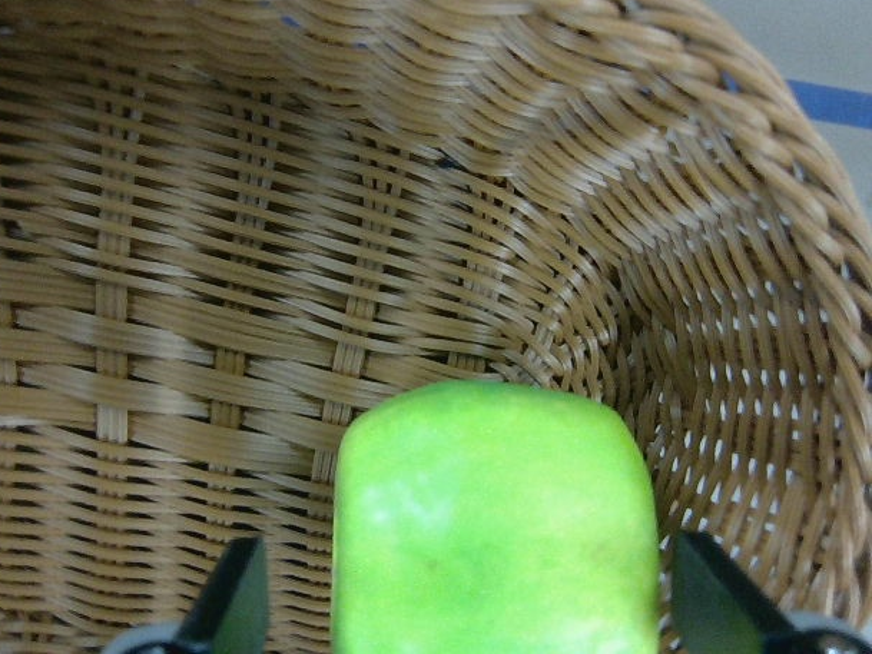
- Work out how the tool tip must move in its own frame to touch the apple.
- 0.3 cm right, 2.2 cm up and 2.6 cm back
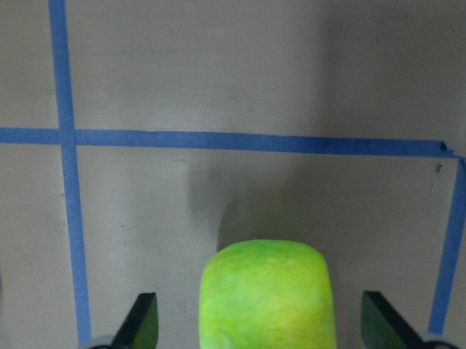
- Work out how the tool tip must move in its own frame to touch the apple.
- 0.2 cm right, 0.2 cm up and 0.4 cm back
